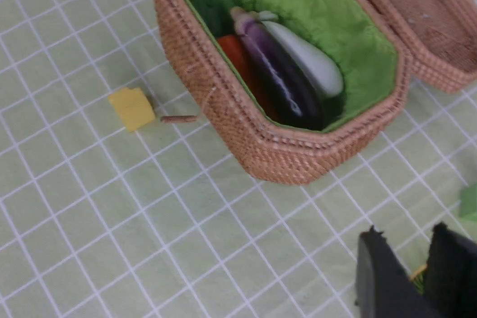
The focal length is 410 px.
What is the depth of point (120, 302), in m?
0.42
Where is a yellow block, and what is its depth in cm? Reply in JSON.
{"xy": [130, 102], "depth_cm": 44.8}
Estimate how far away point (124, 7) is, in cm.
53.4
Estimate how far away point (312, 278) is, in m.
0.43
